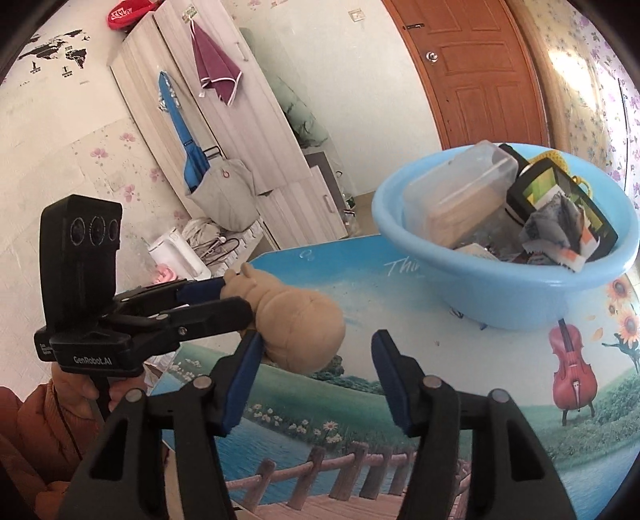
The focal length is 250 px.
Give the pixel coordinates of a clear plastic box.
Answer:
(460, 192)

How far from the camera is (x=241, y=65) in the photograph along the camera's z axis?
0.620 m

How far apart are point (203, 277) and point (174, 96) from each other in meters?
0.783

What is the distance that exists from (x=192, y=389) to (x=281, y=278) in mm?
290

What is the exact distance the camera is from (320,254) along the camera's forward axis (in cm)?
36.4

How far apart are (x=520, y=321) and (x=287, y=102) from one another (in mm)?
1274

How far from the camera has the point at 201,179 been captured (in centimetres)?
89.0

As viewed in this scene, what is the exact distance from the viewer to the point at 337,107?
1267mm

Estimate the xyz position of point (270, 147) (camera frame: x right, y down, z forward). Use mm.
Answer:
(-179, -473, 848)

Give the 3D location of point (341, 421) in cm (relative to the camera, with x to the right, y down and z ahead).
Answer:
(1.8, 11.1, 15.6)

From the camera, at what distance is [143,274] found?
2.939 ft

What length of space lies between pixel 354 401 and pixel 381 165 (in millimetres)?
1562

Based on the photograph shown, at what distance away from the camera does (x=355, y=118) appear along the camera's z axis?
129.3 cm

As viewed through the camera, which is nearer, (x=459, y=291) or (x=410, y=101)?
(x=459, y=291)

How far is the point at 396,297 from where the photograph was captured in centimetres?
23.4

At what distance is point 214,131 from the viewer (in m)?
0.843

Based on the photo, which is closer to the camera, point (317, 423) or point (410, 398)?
point (410, 398)

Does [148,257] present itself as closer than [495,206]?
No
